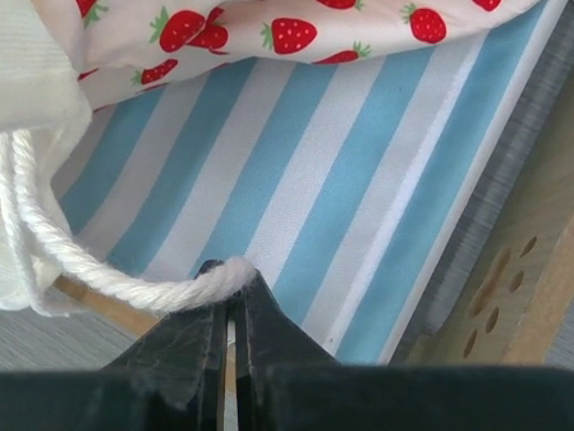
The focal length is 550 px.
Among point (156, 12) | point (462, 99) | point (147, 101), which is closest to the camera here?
point (156, 12)

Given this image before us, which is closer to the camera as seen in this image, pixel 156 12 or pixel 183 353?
pixel 183 353

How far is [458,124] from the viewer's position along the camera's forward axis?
0.259m

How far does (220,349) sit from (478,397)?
61 millimetres

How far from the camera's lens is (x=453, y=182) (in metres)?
0.252

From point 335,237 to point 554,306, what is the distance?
0.319ft

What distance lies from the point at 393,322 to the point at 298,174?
81 mm

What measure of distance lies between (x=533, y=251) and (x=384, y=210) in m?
0.067

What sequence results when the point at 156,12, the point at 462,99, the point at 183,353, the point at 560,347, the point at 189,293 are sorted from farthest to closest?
the point at 560,347 > the point at 462,99 > the point at 156,12 > the point at 189,293 > the point at 183,353

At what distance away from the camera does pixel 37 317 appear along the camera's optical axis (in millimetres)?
354

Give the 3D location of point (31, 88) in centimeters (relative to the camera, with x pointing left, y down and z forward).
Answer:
(5.4, -2.7, 11.1)

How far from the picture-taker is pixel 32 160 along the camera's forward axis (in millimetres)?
130

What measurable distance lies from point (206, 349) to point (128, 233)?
197 millimetres

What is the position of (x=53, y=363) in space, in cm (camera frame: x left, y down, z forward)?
(15.3, 9.7, 34.9)

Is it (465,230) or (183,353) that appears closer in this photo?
(183,353)

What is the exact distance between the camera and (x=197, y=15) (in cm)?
19.4

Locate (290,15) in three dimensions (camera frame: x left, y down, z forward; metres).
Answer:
(-0.001, -0.081, 0.225)

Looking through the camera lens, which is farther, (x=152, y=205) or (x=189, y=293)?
(x=152, y=205)

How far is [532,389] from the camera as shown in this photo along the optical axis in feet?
0.117

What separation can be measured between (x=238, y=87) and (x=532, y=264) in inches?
6.21

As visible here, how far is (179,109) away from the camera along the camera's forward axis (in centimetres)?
28.3

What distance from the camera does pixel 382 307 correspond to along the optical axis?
24.8cm

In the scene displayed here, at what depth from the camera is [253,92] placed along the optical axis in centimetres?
27.8
